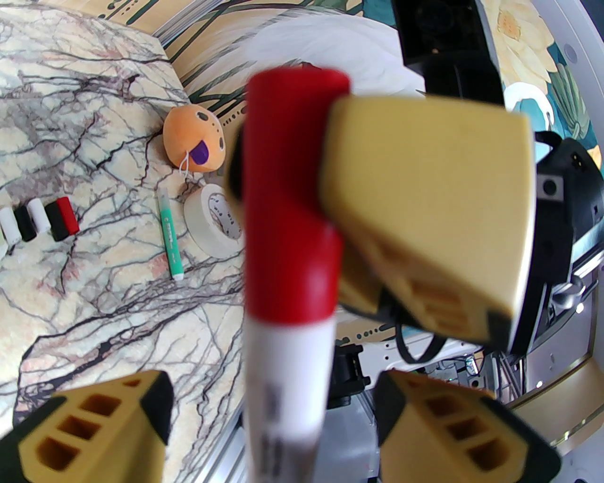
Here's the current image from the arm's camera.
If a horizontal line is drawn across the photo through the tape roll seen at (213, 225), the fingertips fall below it.
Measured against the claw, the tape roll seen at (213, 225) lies left.
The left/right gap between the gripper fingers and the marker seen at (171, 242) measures 11.5 centimetres to the left.
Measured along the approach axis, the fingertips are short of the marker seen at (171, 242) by 28.4 centimetres.
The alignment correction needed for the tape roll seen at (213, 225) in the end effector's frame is 6.8 centimetres to the left and 11.2 centimetres down.
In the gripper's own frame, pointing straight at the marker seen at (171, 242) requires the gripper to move down.
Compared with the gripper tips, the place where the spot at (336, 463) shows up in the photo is lower.
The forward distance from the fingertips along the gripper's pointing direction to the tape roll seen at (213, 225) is 34.3 centimetres.
